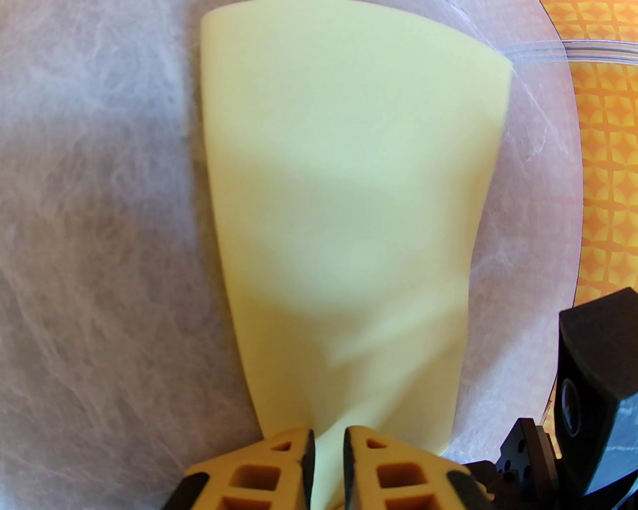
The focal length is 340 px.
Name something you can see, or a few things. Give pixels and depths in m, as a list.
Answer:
- paper (349, 198): 0.086 m

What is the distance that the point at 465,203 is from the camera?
125mm

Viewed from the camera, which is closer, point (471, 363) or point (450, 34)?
point (450, 34)

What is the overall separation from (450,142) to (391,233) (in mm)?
49

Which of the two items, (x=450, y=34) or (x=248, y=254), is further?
(x=450, y=34)

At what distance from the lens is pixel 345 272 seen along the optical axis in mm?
89

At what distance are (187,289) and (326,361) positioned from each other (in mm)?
45

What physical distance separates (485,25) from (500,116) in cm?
6.1

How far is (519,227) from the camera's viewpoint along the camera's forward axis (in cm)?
17.5

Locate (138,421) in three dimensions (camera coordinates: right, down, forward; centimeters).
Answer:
(-4.0, 3.4, 6.0)

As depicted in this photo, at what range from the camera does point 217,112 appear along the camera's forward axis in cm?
6.1

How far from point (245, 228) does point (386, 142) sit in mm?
50

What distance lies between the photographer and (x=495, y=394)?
0.204 metres

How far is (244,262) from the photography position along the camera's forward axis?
0.071 metres

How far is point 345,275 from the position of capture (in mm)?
89

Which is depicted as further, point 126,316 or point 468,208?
point 468,208

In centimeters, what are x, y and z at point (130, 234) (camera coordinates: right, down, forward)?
(-3.5, -0.6, 5.6)

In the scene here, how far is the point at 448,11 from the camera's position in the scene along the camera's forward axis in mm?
107
